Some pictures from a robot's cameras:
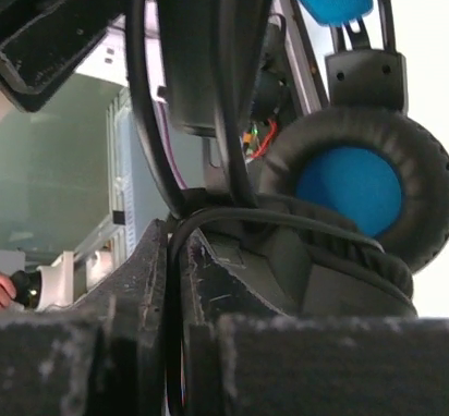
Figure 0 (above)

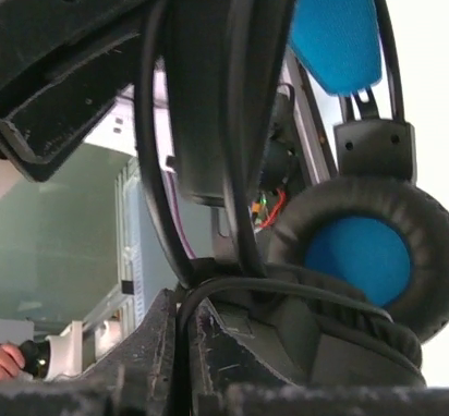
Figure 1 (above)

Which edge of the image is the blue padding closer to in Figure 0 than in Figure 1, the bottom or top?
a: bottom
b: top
b
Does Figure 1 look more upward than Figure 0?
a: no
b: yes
b
